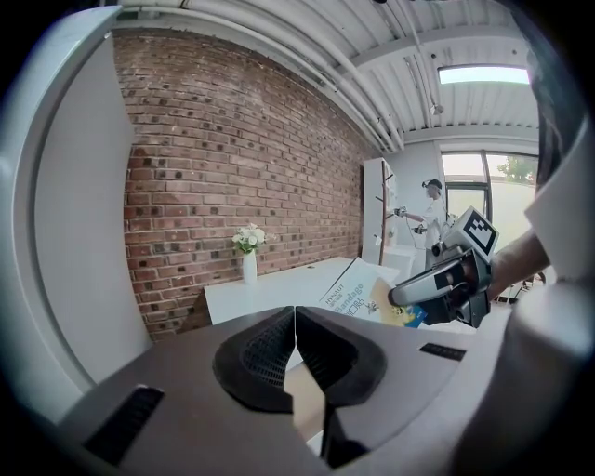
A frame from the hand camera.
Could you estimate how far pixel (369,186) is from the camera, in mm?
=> 1577 mm
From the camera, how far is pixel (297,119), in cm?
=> 91.9 cm
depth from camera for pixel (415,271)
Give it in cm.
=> 200.3 cm
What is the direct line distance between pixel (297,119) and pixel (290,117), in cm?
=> 6.8 cm
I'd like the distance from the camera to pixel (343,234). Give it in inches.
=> 59.1 in
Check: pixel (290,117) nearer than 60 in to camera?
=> Yes
